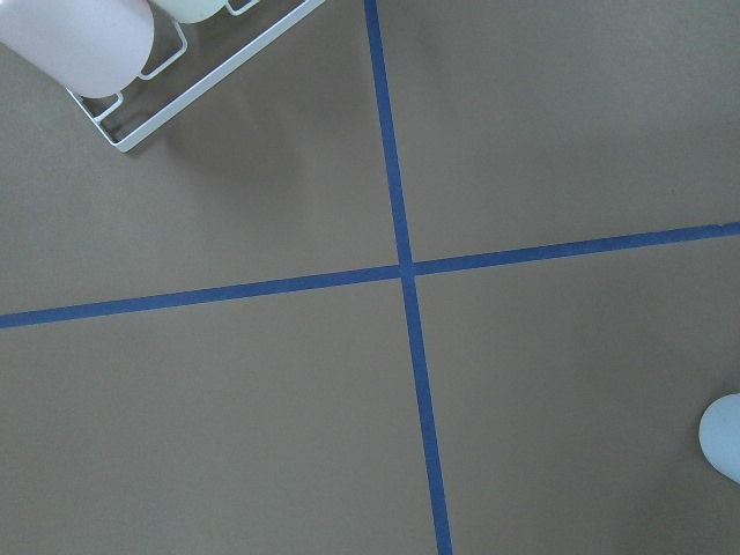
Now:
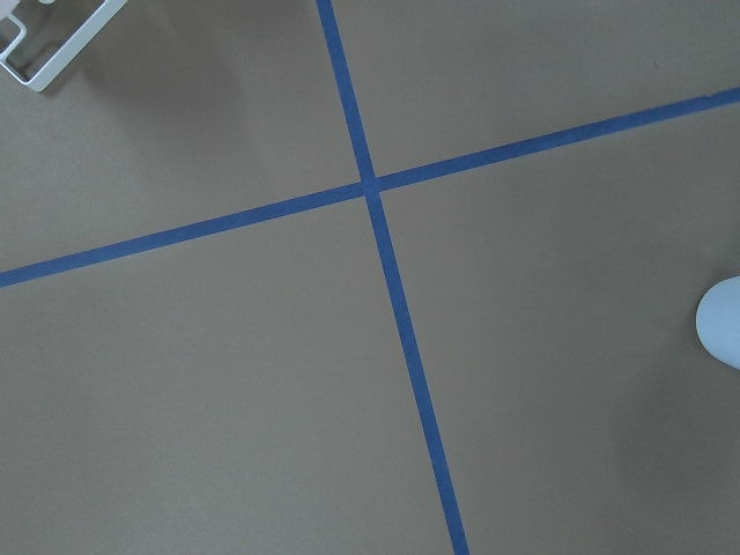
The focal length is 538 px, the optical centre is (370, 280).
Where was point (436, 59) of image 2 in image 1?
[477, 166]
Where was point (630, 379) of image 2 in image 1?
[634, 480]
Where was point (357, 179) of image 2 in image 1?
[396, 262]
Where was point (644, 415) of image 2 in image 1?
[645, 517]
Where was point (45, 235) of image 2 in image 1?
[107, 278]
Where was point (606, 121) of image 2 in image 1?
[626, 237]
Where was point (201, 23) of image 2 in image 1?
[275, 112]
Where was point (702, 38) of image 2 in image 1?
[716, 174]
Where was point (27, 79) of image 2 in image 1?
[115, 140]
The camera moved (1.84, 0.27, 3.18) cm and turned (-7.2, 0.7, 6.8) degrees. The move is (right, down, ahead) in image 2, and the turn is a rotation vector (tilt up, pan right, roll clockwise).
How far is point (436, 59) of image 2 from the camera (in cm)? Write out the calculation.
In image 1: (477, 166)
Lens distortion: small
Corrected for the turn = (477, 166) rotated by (7.2, -0.7, -6.8) degrees = (455, 81)
Parallax in y = 81 − 59 = 22 px
Pixels from centre = 81 − 280 = -199 px
Depth = (focal length × move down − pixels from centre × move ahead) ÷ parallax = (538 × 0.27 − (-199) × 3.18) ÷ 22 = (145.26 − (-632.82)) ÷ 22 = 778.08 ÷ 22 = 35.4 cm
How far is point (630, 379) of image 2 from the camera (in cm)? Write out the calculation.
In image 1: (634, 480)
Lens distortion: small
Corrected for the turn = (634, 480) rotated by (7.2, -0.7, -6.8) degrees = (634, 375)
Parallax in x = 634 − 630 = 4 px, too small to triangulate
Depth by eye ≈ 36.1 cm
